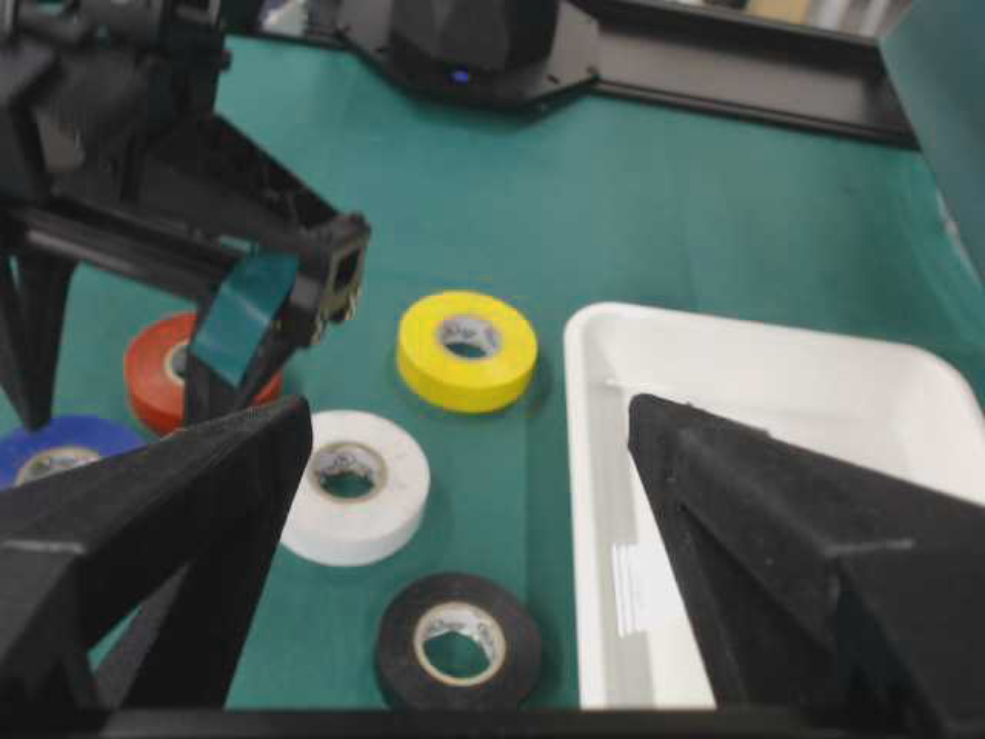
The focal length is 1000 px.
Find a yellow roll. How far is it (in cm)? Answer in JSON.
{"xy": [467, 350], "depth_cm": 53.2}
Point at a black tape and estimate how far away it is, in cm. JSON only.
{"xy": [408, 685], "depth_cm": 37.4}
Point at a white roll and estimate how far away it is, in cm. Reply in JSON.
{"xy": [330, 530], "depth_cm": 41.7}
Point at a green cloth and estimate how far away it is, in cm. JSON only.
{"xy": [607, 199], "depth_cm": 66.2}
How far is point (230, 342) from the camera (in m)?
0.315
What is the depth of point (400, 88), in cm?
71.5
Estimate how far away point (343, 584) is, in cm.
41.9
